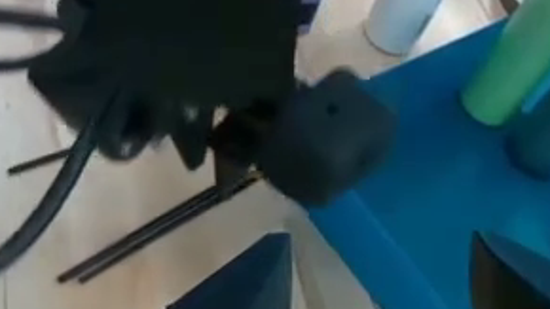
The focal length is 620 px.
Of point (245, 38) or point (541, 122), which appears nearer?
point (245, 38)

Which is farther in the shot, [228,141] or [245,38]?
[228,141]

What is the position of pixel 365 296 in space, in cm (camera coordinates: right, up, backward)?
(5.9, -9.2, -39.5)

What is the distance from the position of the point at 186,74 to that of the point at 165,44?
0.042 ft

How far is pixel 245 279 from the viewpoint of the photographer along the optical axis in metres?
0.09

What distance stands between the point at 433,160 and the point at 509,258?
395mm

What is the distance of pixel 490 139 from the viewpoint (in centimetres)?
49.8

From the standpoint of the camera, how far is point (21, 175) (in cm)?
39.0

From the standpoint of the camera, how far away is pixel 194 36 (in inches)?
7.46

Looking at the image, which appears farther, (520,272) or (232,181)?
(232,181)

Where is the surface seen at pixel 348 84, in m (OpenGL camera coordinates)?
(0.035, 0.033, -0.286)

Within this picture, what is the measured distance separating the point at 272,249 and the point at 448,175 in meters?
0.40

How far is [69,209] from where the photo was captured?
385mm

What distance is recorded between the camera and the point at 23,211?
1.238 ft

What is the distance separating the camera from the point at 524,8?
1.421 feet

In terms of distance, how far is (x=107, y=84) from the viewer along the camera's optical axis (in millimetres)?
241

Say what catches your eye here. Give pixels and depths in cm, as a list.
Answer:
- teal tray (446, 236): 43.7 cm
- white-capped bottles (545, 27): 41.8 cm

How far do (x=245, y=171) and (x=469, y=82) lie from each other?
243 millimetres
